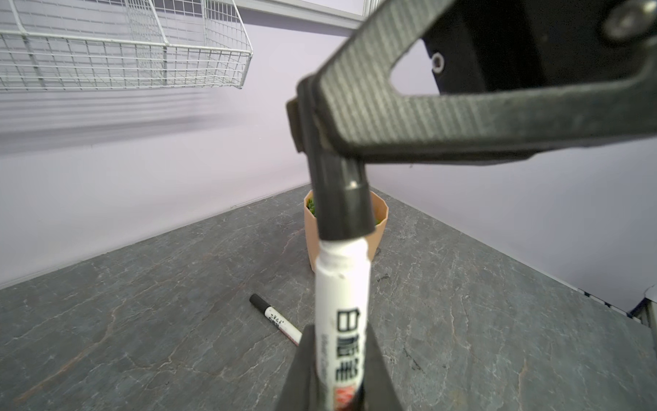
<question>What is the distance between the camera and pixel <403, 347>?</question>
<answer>13.3 in or so.</answer>
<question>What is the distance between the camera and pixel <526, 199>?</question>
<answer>20.9 in or so.</answer>
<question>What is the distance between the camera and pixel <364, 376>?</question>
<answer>2.5 in or so.</answer>
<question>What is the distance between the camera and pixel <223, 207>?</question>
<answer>22.6 in or so.</answer>
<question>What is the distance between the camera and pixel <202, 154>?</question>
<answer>20.3 in or so.</answer>
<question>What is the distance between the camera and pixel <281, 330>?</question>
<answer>13.3 in or so.</answer>
